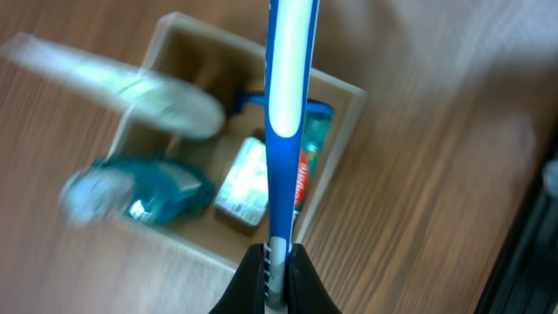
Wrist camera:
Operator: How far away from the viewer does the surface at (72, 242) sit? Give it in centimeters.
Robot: 36.1
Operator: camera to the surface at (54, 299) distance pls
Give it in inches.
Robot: 14.2
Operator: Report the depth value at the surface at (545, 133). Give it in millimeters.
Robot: 321
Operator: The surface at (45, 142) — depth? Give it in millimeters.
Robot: 364
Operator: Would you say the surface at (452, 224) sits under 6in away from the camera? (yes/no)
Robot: no
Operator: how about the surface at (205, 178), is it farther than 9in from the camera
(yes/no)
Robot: yes
